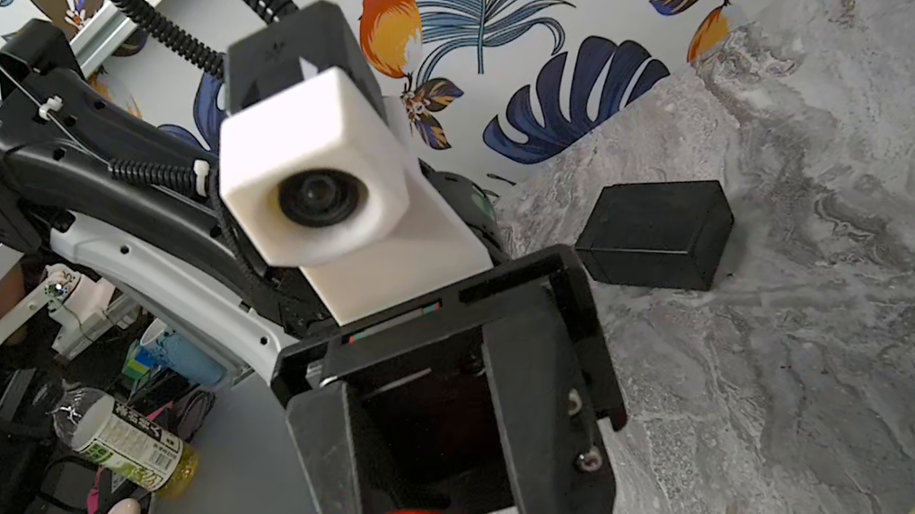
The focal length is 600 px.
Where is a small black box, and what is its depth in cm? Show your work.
Location: (657, 229)
Endpoints: (586, 226), (728, 237)
Apparent size = sqrt((728 - 586)^2 + (237 - 226)^2) = 142 px
Real size: about 11.1 cm
Distance = focal length * real size / apparent size = 600 * 11.1 / 142 = 46.9 cm
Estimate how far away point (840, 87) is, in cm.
51.1
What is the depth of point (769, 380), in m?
0.40
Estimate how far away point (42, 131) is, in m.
0.32
